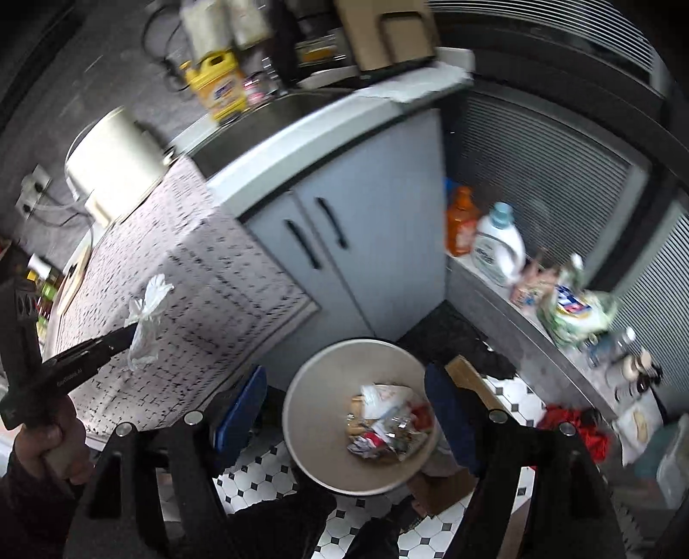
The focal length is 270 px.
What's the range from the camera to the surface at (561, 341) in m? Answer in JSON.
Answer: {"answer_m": 0.521}
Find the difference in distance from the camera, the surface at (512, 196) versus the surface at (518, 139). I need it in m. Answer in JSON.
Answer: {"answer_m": 0.114}
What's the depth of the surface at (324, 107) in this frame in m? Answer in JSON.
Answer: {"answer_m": 0.374}
